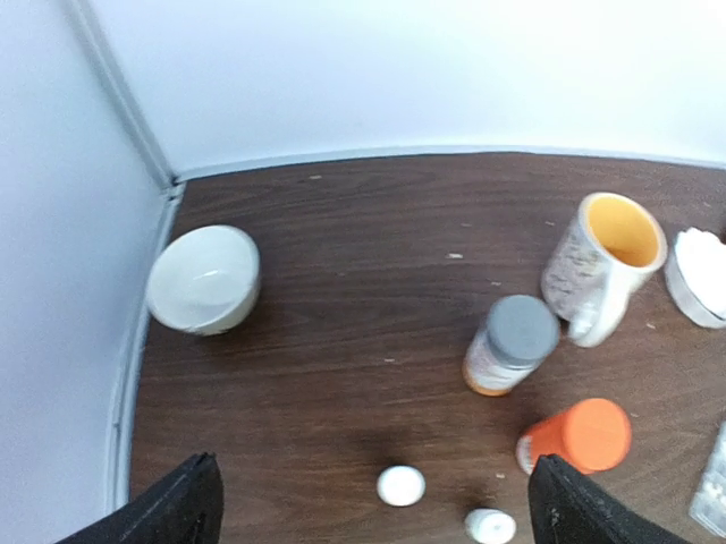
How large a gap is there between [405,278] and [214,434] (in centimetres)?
25.5

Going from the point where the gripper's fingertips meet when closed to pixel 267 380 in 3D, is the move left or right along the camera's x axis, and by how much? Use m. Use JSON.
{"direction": "left", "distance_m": 0.105}

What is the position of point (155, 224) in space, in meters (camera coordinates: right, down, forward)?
(-0.326, -0.087, 0.506)

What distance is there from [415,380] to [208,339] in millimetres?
221

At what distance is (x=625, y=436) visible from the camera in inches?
8.40

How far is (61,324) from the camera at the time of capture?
1.017ft

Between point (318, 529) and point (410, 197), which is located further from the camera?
point (410, 197)

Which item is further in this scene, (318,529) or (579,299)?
(579,299)

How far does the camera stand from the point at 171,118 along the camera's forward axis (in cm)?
45.2

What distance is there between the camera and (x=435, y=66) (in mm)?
425

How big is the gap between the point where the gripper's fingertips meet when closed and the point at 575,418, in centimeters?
19.6

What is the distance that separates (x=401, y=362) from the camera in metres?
0.36

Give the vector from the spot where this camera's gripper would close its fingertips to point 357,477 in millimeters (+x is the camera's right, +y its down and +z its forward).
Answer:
(-15, 119, 214)

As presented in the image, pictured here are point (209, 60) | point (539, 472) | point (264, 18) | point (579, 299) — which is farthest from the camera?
point (209, 60)

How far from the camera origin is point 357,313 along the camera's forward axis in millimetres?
391

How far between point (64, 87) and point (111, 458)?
0.42 m

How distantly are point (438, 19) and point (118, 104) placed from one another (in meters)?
0.43

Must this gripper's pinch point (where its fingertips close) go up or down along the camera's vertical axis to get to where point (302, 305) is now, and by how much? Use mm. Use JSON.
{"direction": "up", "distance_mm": 29}

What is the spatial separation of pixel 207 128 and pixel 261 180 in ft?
0.38

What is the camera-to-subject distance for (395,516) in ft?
0.95

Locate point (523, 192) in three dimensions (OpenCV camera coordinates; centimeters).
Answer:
(20.0, -12.1, 47.4)

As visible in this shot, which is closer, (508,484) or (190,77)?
(508,484)

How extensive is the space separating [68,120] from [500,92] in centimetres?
54.7

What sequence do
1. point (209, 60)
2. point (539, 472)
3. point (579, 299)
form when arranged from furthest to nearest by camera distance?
point (209, 60)
point (579, 299)
point (539, 472)

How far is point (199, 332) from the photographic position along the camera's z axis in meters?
0.33

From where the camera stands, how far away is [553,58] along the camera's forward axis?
40.7 cm

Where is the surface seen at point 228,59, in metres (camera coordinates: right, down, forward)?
(-0.179, -0.276, 0.394)
